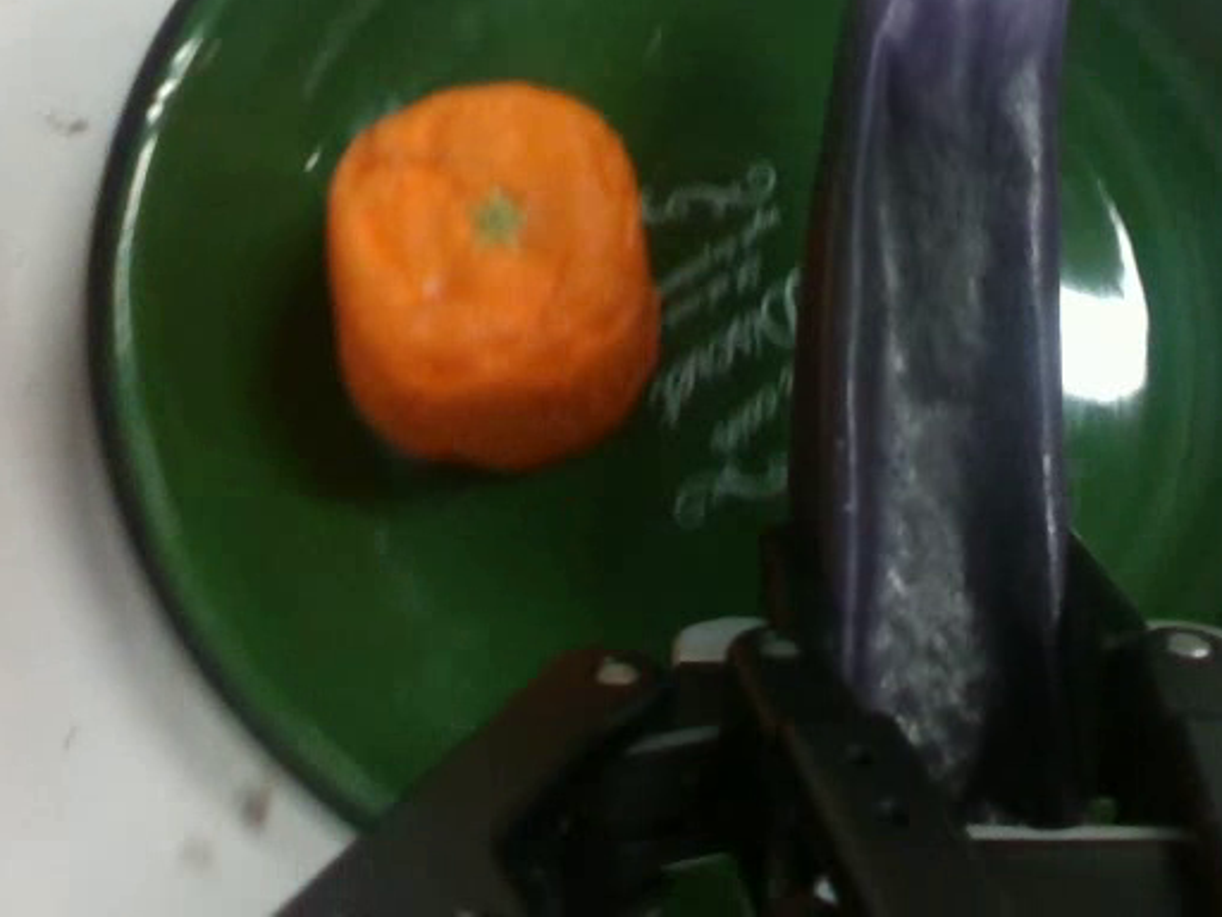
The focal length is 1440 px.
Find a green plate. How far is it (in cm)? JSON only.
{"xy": [275, 559], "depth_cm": 24.1}
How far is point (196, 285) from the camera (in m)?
0.243
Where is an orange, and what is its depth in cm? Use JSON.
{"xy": [490, 273], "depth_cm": 21.8}
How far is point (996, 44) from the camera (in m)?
0.169
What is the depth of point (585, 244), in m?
0.222
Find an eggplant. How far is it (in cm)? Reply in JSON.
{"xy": [943, 321], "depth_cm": 16.3}
